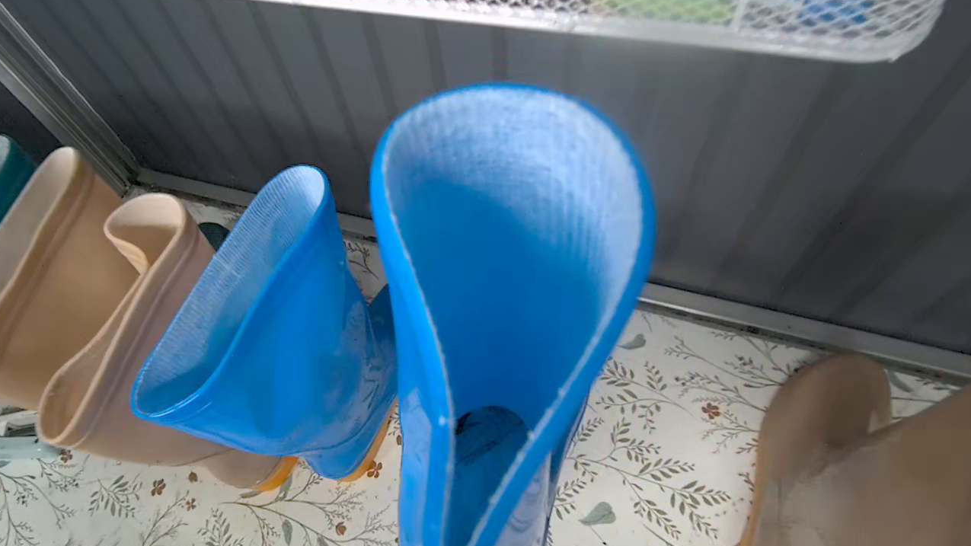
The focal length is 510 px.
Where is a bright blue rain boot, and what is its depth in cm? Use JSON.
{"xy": [268, 374], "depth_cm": 30.7}
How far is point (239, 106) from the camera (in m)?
0.577
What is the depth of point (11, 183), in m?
0.369
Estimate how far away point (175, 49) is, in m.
0.536
